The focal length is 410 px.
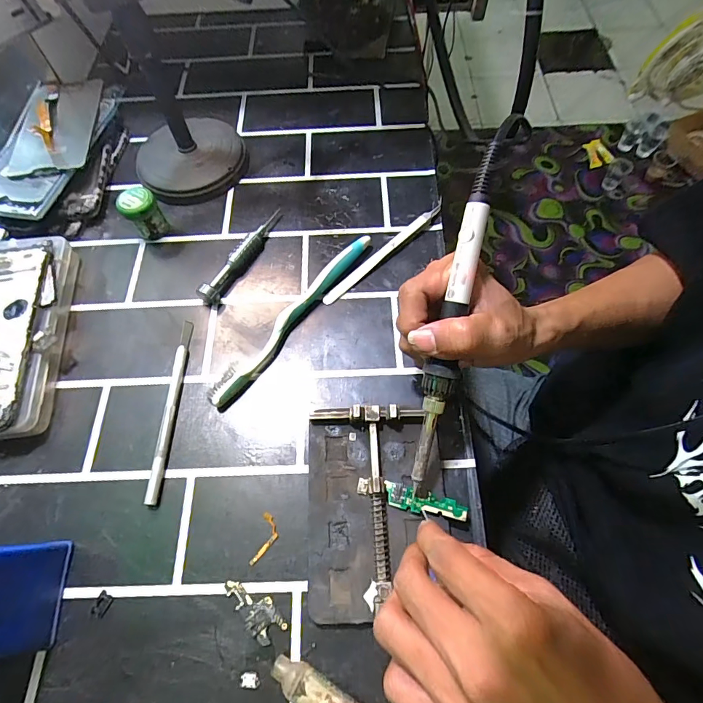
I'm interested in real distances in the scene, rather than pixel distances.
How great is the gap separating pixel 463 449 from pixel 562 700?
146 mm

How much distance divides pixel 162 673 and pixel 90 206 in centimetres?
37.3

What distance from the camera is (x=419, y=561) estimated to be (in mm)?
207

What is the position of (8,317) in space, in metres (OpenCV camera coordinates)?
(-0.259, -0.026, 0.310)

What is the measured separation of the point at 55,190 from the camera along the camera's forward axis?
0.368 meters

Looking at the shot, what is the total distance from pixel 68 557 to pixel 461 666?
245 millimetres

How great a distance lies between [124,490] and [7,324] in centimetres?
15.6

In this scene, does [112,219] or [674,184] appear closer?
[112,219]

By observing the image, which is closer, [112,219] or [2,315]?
[2,315]

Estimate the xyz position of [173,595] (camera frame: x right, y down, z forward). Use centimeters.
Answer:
(-11.0, 15.1, 25.3)

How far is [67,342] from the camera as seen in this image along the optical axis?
1.101 feet

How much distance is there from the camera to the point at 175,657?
240mm

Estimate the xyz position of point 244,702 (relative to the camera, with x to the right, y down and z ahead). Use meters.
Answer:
(-0.059, 0.195, 0.228)

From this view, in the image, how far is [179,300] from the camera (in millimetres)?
348

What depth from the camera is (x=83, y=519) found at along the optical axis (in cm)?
27.5

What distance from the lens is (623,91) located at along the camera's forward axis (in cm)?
169.7

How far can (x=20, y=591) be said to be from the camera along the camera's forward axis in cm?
22.8

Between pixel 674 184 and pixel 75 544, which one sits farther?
pixel 674 184

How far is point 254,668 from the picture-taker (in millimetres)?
235

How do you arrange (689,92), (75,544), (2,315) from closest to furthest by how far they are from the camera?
(75,544)
(2,315)
(689,92)

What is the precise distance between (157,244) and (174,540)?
10.05 inches

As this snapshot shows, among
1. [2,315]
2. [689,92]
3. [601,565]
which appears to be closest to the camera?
[2,315]

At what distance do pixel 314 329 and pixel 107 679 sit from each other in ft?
0.833
